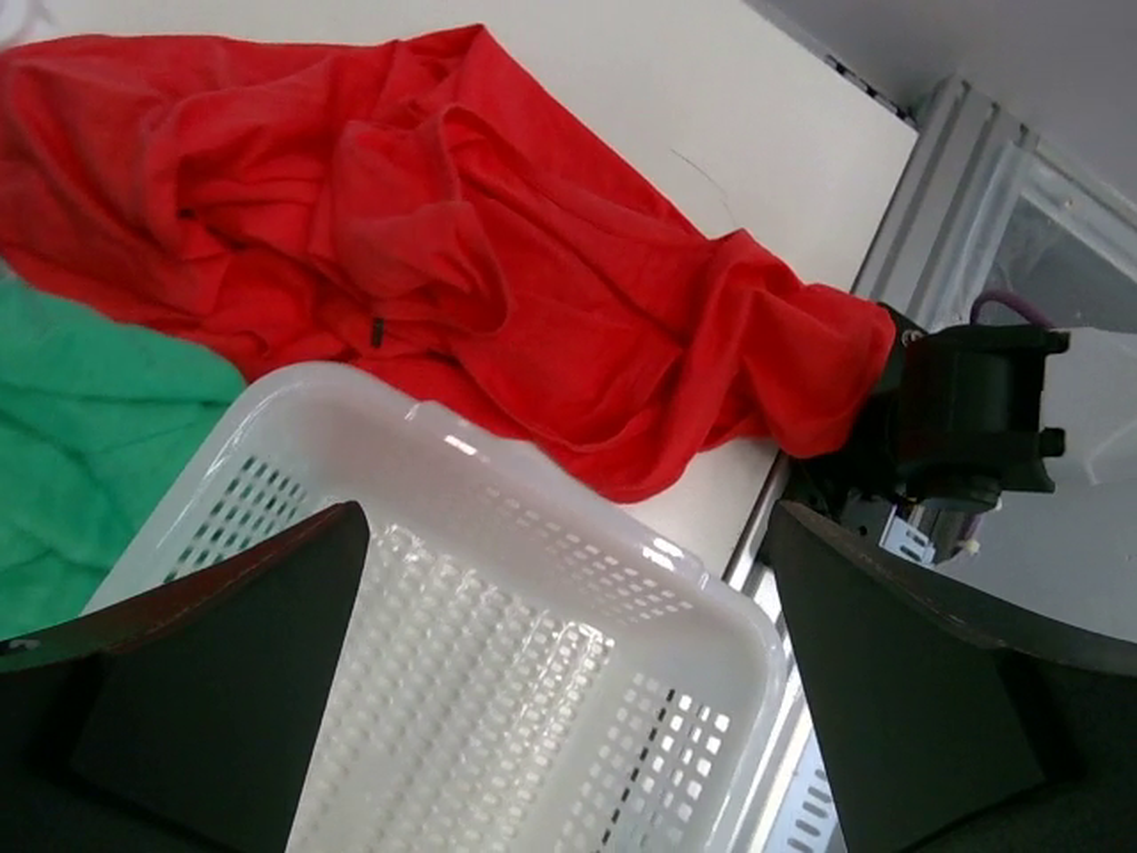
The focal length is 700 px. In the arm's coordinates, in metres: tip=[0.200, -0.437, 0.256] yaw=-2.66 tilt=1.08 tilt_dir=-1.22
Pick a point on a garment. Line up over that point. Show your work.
Garment: pixel (393, 208)
Going straight down, the gripper lands at: (467, 542)
Offset right in the image: about -0.044 m
Offset up in the image: about 0.152 m
Image right, in the arm's axes = (cos(yaw), sin(yaw)) = (cos(-2.66), sin(-2.66)) = (-0.886, -0.463)
Image up, in the arm's axes = (-sin(yaw), cos(yaw)) = (0.463, -0.886)
Move = offset right * image right + offset up * image up = -0.044 * (-0.886, -0.463) + 0.152 * (0.463, -0.886) = (0.109, -0.114) m
Goal = tip + move = (0.200, -0.437) + (0.109, -0.114) = (0.309, -0.551) m
Distance to move = sqrt(0.109^2 + (-0.114)^2) = 0.158 m
Already lined up (within 0.02 m)? 0.158 >= 0.02, so no
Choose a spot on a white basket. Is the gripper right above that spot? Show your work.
White basket: pixel (555, 685)
Going straight down, the gripper lands at: (467, 542)
Offset right in the image: about 0.052 m
Offset up in the image: about -0.077 m
Image right, in the arm's axes = (cos(yaw), sin(yaw)) = (cos(-2.66), sin(-2.66)) = (-0.886, -0.463)
Image up, in the arm's axes = (-sin(yaw), cos(yaw)) = (0.463, -0.886)
Move = offset right * image right + offset up * image up = 0.052 * (-0.886, -0.463) + (-0.077) * (0.463, -0.886) = (-0.082, 0.044) m
Goal = tip + move = (0.200, -0.437) + (-0.082, 0.044) = (0.118, -0.393) m
Distance to move = sqrt((-0.082)^2 + 0.044^2) = 0.093 m
Lined up (within 0.02 m)? 0.093 >= 0.02, so no
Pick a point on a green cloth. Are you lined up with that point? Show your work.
Green cloth: pixel (109, 404)
Going straight down, the gripper lands at: (467, 542)
Offset right in the image: about -0.163 m
Offset up in the image: about 0.058 m
Image right, in the arm's axes = (cos(yaw), sin(yaw)) = (cos(-2.66), sin(-2.66)) = (-0.886, -0.463)
Image up, in the arm's axes = (-sin(yaw), cos(yaw)) = (0.463, -0.886)
Move = offset right * image right + offset up * image up = -0.163 * (-0.886, -0.463) + 0.058 * (0.463, -0.886) = (0.171, 0.024) m
Goal = tip + move = (0.200, -0.437) + (0.171, 0.024) = (0.371, -0.413) m
Distance to move = sqrt(0.171^2 + 0.024^2) = 0.173 m
Lined up (within 0.02 m)? 0.173 >= 0.02, so no
